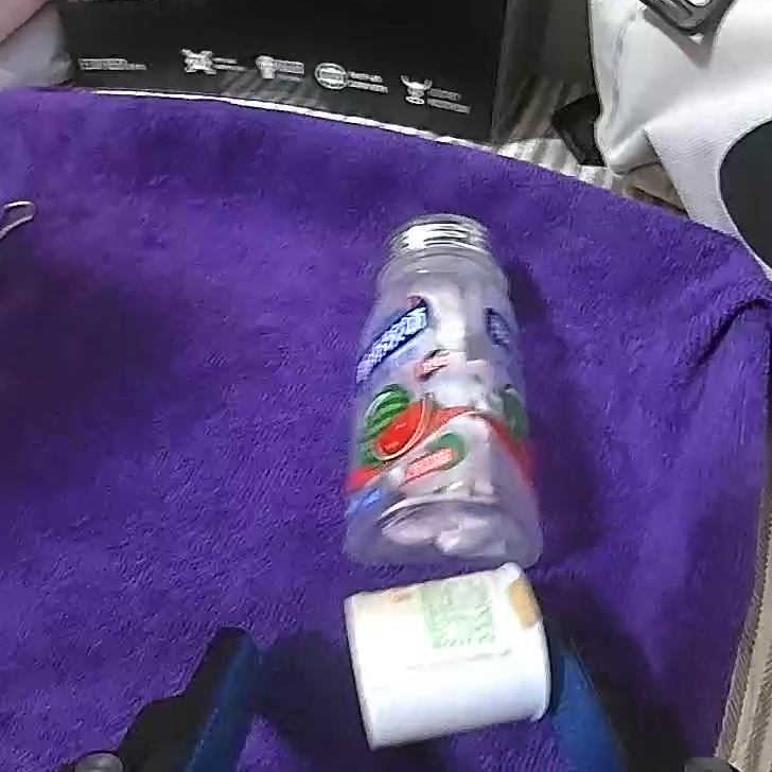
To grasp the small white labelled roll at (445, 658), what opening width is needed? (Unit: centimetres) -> About 3.2 centimetres, judging by the image.
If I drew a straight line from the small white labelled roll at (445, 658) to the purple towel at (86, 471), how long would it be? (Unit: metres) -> Best guess: 0.101 metres.
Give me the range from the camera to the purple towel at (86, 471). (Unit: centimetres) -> Maybe 14.8 centimetres.
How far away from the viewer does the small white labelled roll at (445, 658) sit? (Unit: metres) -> Looks like 0.104 metres.
